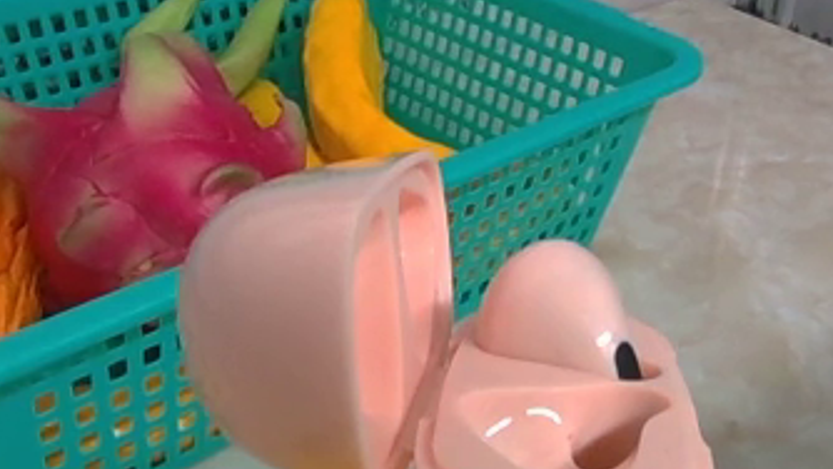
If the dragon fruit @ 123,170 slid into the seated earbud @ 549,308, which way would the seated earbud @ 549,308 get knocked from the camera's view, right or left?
right
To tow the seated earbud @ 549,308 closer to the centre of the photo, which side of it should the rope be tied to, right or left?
left
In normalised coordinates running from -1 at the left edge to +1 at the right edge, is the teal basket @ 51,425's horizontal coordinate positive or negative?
negative
